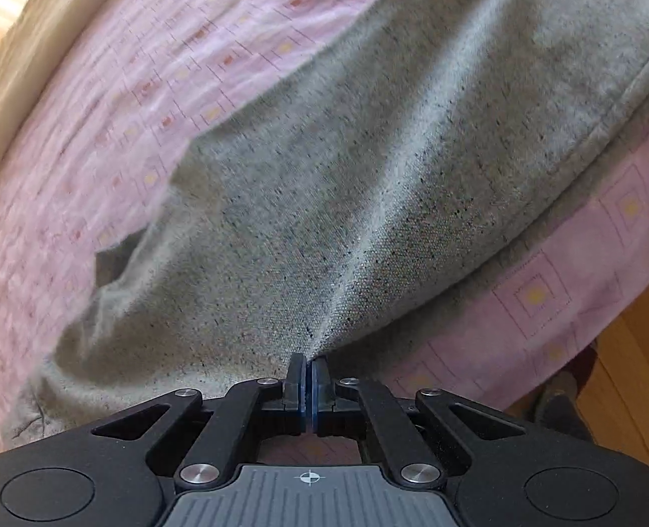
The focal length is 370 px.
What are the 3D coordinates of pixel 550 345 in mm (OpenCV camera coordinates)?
(104, 36, 146)

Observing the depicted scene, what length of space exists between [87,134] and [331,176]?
40.9cm

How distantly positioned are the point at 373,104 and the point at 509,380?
0.146m

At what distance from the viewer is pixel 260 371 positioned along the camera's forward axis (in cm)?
16.9

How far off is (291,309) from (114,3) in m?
0.745

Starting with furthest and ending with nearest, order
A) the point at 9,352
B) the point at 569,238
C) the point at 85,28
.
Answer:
the point at 85,28
the point at 9,352
the point at 569,238

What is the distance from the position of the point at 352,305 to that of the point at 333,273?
23 millimetres

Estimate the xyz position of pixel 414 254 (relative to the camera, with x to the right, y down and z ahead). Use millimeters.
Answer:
(36, -4, 145)

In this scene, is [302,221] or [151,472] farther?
[302,221]

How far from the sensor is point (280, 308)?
0.172m

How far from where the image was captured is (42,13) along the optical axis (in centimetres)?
65.5

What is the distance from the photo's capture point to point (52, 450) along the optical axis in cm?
5.2

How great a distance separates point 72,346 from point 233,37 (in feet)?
1.025

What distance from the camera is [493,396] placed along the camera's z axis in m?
0.152

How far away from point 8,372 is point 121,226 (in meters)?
0.382

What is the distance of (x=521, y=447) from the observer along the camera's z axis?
2.31 inches

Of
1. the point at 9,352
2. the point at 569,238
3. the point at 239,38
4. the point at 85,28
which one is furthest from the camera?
the point at 85,28

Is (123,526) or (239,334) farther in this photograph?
(239,334)

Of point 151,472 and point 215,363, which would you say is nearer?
point 151,472

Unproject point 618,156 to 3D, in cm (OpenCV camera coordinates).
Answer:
(13.9, -5.2, 13.0)

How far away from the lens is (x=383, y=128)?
16.7cm

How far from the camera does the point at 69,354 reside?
8.89 inches

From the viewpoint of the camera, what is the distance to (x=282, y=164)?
18.8 centimetres
